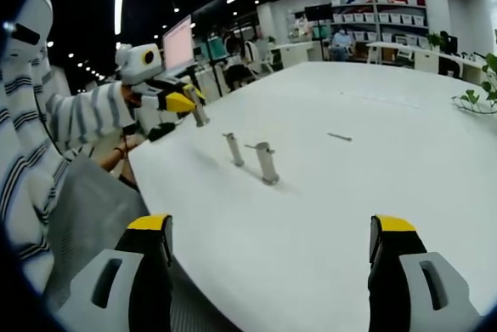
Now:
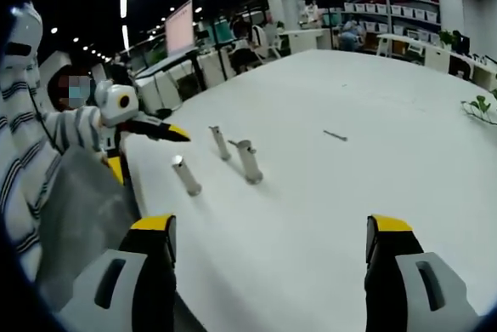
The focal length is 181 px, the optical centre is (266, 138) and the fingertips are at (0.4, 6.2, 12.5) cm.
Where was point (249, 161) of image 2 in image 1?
[267, 162]
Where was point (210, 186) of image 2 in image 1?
[226, 190]
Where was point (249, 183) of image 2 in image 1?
[266, 184]
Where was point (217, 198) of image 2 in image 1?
[234, 201]
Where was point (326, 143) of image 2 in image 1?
[332, 144]
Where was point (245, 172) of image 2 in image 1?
[262, 174]
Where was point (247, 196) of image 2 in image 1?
[265, 197]
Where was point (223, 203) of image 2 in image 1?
[242, 204]
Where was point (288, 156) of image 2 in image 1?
[300, 157]
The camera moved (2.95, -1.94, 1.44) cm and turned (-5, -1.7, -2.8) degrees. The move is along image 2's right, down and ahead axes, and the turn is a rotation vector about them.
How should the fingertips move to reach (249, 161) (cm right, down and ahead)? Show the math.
Match in image 1: (267, 162)
Lens distortion: small
Corrected for the turn = (267, 162) rotated by (5, 1.7, 2.8) degrees = (272, 146)
Disparity in x = 272 - 249 = 23 px
Pixels from centre = 272 - 266 = 6 px
Depth = (focal length * move right - pixels from centre * move ahead) / disparity = (181 * 2.95 - 6 * 1.44) / 23 = (533.95 - 8.64) / 23 = 525.31 / 23 = 22.8 cm
Right of the camera = (x - centre x) * depth / focal length = (249 - 266) * 22.8 / 181 = -2.1 cm
Down from the camera = (y - centre y) * depth / focal length = (161 - 138) * 22.8 / 181 = 2.9 cm
Offset = (right, down, depth) - fingertips = (-2.1, 2.9, 22.8) - (0.4, 6.2, 12.5) = (-2.5, -3.3, 10.3) cm
Would closing now pinch that exact spot? no
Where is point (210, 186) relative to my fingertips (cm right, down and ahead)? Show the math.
Match in image 1: (226, 190)
Lens distortion: too large to triangulate
Estimated depth: about 26.5 cm
Right of the camera: about -8.7 cm
Down from the camera: about 7.4 cm
Offset = (right, down, depth) - fingertips = (-8.7, 7.4, 26.5) - (0.4, 6.2, 12.5) = (-9.1, 1.2, 14.0) cm
Would closing now pinch that exact spot? no
